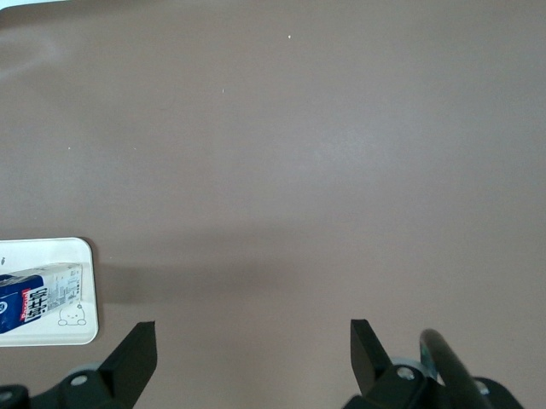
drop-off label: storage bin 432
**What's the distance from my viewpoint to the spot at pixel (194, 257)?**
64.4 cm

**How far does the camera sit from the spot at pixel (93, 354)?**
67.3 cm

**Which sits closer to the camera, the tray at (51, 248) or the point at (34, 296), in this frame?**
the point at (34, 296)

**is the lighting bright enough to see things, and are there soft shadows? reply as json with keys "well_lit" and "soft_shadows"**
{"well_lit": true, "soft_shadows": true}

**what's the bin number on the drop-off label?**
432

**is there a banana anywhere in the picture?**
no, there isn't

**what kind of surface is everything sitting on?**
a plain, smooth greyish-brown surface

**What is the Euclidean distance between the spot at pixel (194, 257) and the point at (34, 296)?**
26.5 cm

